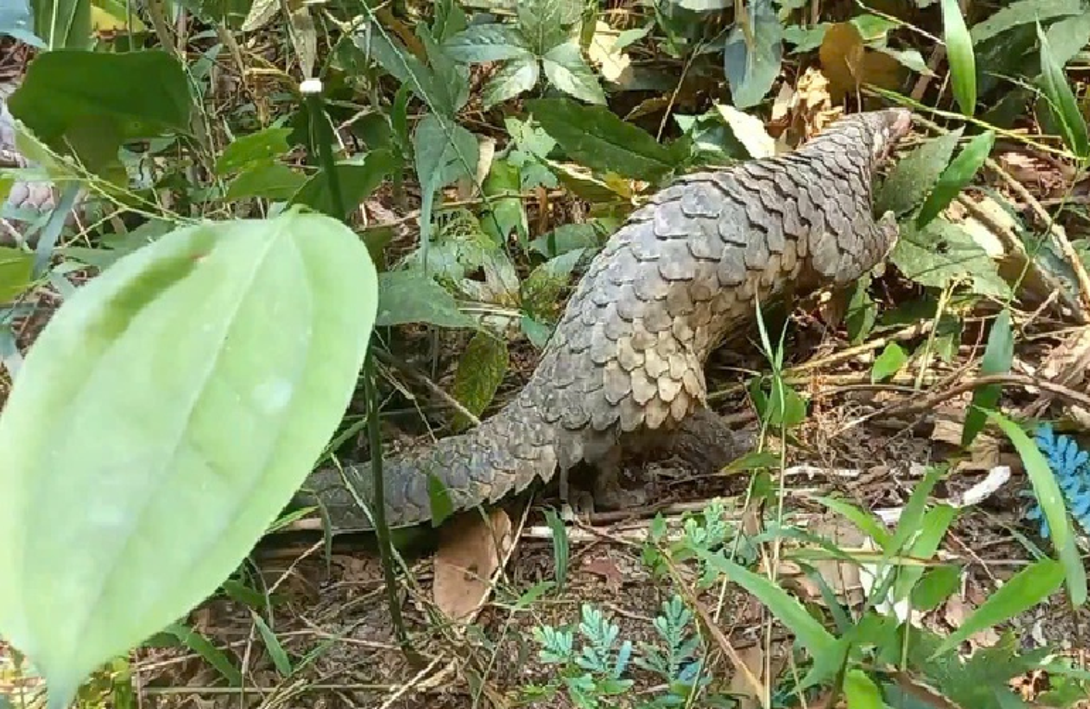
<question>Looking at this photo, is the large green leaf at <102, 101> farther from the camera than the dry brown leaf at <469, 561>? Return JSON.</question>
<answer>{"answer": false}</answer>
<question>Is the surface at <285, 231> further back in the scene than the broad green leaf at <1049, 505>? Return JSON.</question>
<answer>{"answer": false}</answer>
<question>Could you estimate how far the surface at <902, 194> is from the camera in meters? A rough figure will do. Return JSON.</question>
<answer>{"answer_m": 2.0}</answer>
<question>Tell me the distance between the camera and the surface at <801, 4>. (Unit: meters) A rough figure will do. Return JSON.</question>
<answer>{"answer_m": 2.1}</answer>
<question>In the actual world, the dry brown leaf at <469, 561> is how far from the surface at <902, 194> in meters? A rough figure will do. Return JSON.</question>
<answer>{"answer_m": 0.8}</answer>
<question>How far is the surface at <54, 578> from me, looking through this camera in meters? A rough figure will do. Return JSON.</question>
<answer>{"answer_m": 0.8}</answer>
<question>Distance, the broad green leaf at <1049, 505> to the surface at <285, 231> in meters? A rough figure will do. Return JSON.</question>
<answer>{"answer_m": 0.7}</answer>
